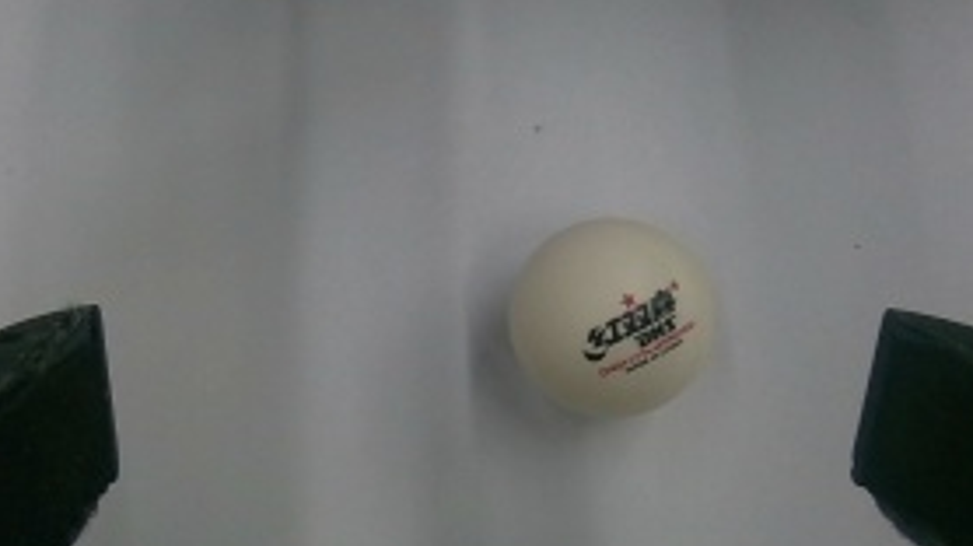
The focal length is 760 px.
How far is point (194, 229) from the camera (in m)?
0.19
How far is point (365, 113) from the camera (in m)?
0.19
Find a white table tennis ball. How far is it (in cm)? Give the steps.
Position in the image: (614, 302)
Edge pixels: (540, 246), (681, 387)
Size in pixels = sqrt((681 - 540)^2 + (387 - 246)^2) = 199 px
True size: about 3.7 cm
Depth = focal length * true size / size in pixels = 760 * 3.7 / 199 = 14.1 cm
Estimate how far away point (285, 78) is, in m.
0.19
